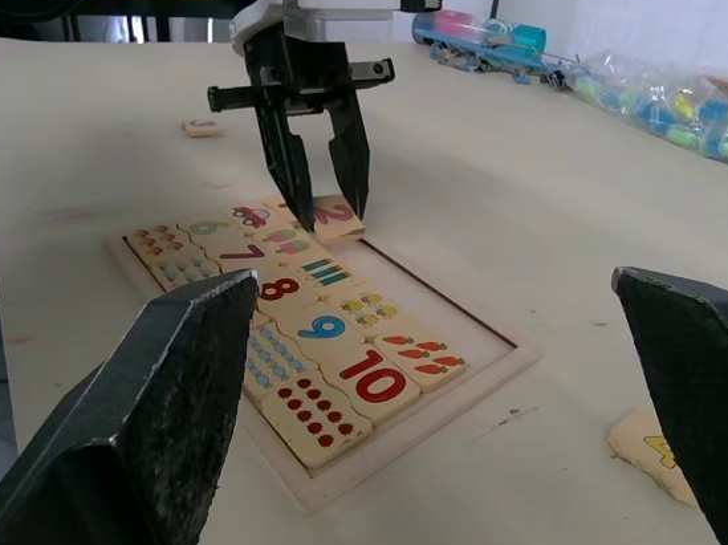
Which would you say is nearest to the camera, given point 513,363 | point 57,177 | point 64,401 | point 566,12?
point 64,401

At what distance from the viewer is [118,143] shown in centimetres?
41.6

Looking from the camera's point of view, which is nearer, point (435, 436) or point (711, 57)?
point (435, 436)

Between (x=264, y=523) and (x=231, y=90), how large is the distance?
0.222m

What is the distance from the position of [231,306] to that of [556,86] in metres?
0.762

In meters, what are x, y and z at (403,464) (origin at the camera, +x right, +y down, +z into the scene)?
(0.014, 0.070, 0.189)

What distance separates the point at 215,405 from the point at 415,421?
0.137 m

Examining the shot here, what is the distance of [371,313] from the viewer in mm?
254

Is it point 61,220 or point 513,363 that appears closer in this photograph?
point 513,363

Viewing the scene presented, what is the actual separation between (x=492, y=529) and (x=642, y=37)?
91.1 cm

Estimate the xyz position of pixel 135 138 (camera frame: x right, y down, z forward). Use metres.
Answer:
(-0.189, -0.111, 0.430)

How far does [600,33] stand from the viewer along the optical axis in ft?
2.888

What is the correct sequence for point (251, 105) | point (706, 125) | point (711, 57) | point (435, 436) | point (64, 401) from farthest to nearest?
point (711, 57) → point (706, 125) → point (251, 105) → point (435, 436) → point (64, 401)

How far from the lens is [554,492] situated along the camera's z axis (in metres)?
0.184

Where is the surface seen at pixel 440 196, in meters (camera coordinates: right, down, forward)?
(0.057, -0.057, 0.382)

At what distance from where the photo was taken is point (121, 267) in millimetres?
278

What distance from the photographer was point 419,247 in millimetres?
319

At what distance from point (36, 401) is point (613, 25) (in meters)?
0.986

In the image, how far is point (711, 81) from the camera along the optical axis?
55.6 centimetres

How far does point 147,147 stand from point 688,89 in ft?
1.888

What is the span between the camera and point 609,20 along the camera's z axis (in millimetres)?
859

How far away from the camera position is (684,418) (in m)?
0.078

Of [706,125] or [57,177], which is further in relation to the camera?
[706,125]
